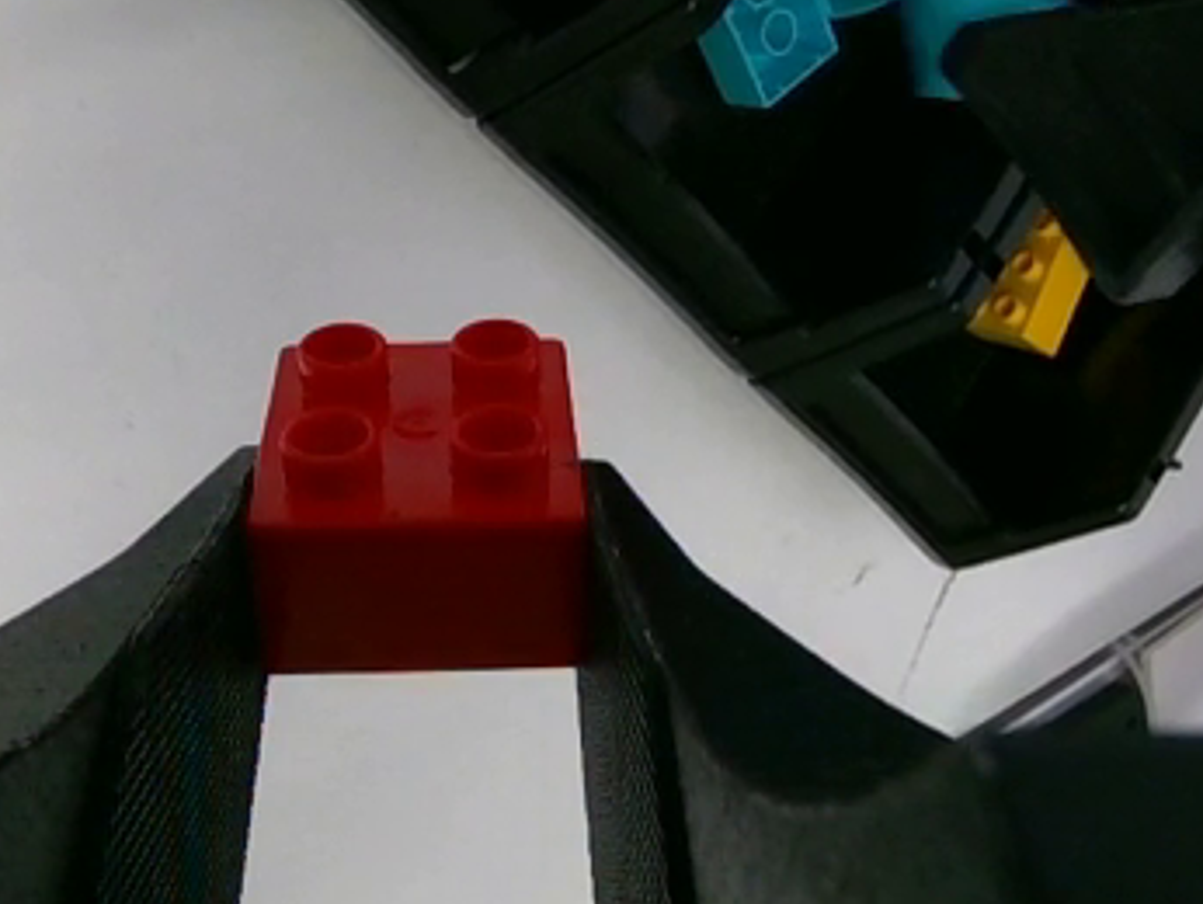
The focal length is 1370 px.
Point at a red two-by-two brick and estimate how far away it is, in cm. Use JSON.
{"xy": [418, 488], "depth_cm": 13.2}
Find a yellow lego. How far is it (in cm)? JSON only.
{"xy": [1044, 279], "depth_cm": 45.0}
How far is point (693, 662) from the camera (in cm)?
9.0
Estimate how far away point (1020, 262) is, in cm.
45.7
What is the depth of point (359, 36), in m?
0.355
